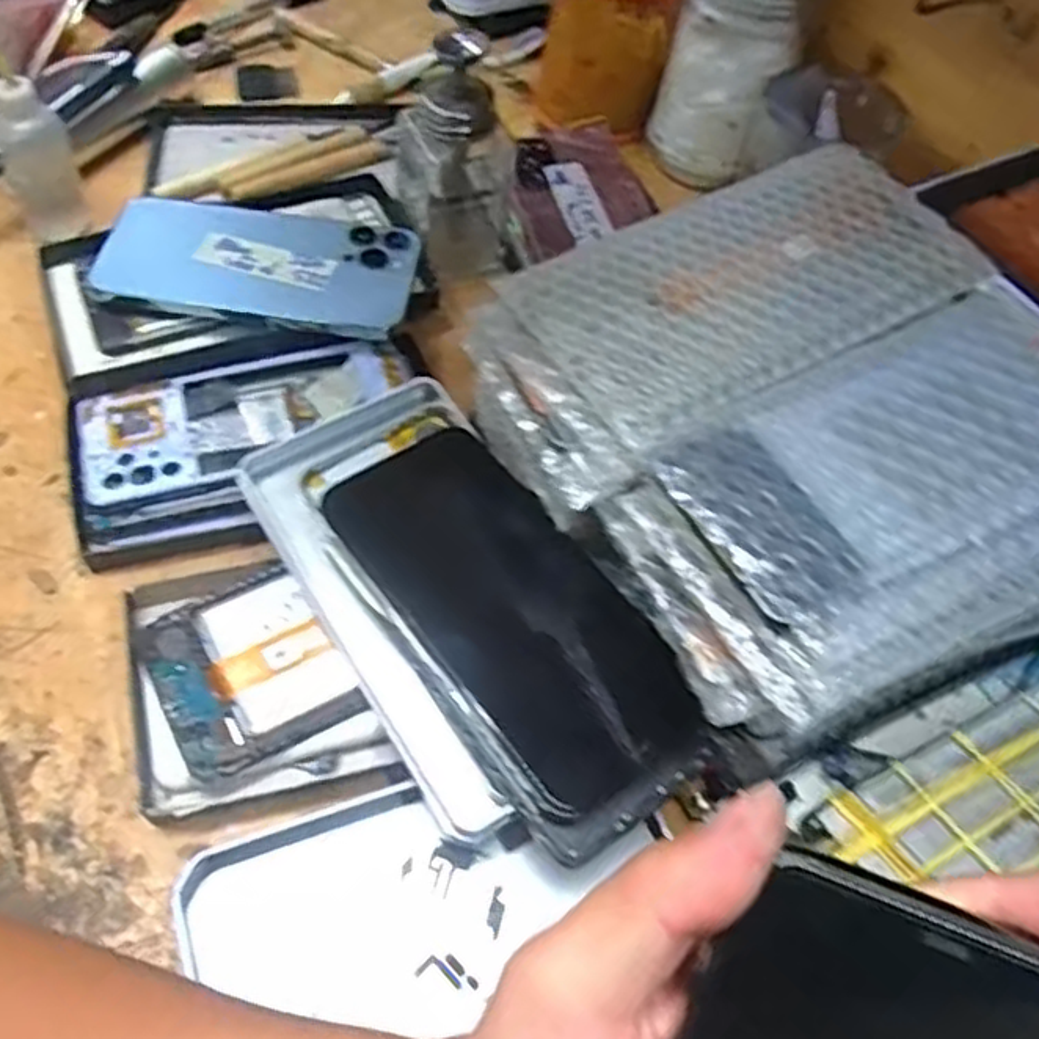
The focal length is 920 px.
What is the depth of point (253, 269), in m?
0.470
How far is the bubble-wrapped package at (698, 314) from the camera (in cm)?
34.9
